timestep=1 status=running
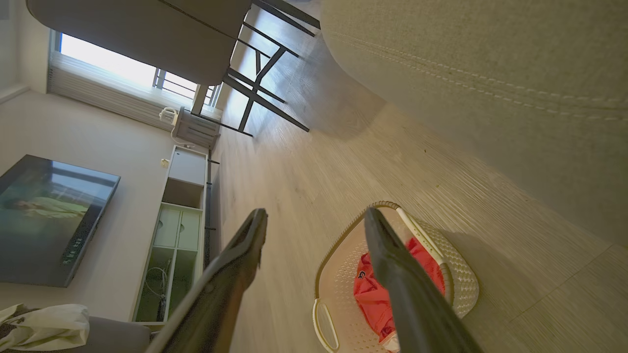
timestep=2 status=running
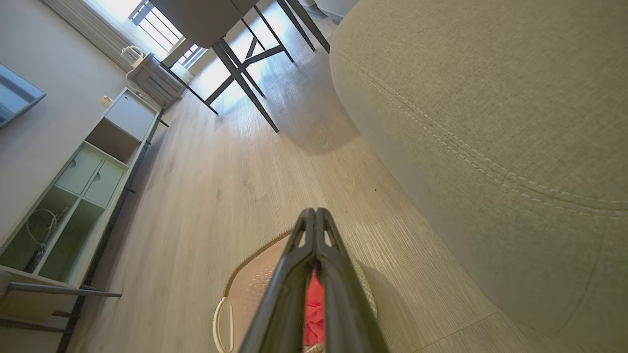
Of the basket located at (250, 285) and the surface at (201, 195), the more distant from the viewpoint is the surface at (201, 195).
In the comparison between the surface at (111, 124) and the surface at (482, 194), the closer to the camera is the surface at (482, 194).
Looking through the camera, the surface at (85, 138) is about 1.71 m away.
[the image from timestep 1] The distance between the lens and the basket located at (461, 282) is 0.36 m.
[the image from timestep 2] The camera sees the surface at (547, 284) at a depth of 0.17 m.
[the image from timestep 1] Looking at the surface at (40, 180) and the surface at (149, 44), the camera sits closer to the surface at (149, 44).
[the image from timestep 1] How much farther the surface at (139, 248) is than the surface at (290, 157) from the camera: 0.76 m.
